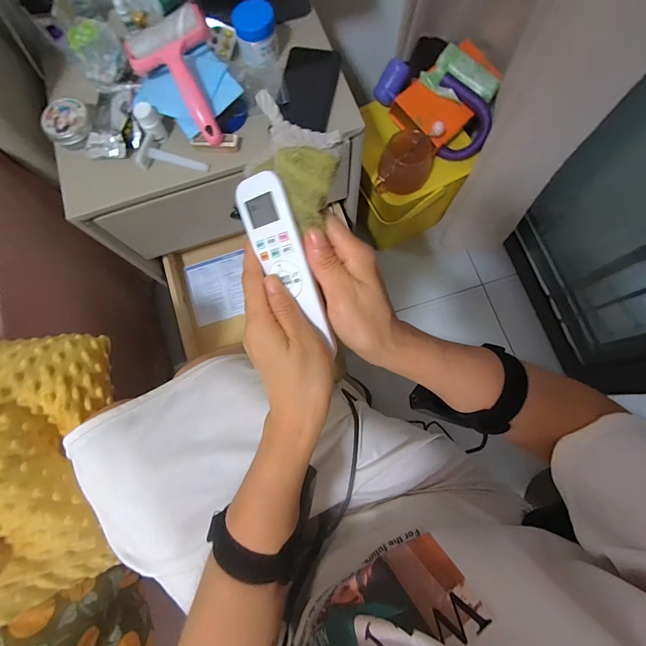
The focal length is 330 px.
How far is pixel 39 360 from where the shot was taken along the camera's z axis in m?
0.377

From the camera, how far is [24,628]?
1.147 ft

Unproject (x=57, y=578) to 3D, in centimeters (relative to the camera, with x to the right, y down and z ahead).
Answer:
(-29.2, 28.1, 36.9)

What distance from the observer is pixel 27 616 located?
1.154 feet

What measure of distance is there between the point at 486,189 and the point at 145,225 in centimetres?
69.1

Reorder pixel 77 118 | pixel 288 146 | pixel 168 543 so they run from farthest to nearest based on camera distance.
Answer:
1. pixel 77 118
2. pixel 168 543
3. pixel 288 146

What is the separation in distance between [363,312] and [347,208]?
0.511m

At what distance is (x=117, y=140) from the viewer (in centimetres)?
46.6

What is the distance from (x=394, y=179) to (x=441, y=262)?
33.4 centimetres

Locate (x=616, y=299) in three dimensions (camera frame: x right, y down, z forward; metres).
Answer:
(0.622, -0.049, 0.710)

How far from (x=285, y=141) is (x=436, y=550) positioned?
0.327 meters

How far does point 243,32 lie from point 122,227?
1.399ft

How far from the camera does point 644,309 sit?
2.223ft

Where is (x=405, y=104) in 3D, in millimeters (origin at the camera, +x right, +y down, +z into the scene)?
(158, -416, 638)

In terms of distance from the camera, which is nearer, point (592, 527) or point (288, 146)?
point (288, 146)

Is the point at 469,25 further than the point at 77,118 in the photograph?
Yes

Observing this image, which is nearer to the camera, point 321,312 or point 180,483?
point 321,312

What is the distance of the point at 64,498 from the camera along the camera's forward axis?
1.212ft

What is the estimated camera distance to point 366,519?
0.360 meters

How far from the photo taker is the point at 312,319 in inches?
9.89

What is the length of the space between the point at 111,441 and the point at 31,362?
5.58 inches

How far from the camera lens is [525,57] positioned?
1.505ft

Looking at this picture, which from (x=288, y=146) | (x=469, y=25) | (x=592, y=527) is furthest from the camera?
(x=469, y=25)
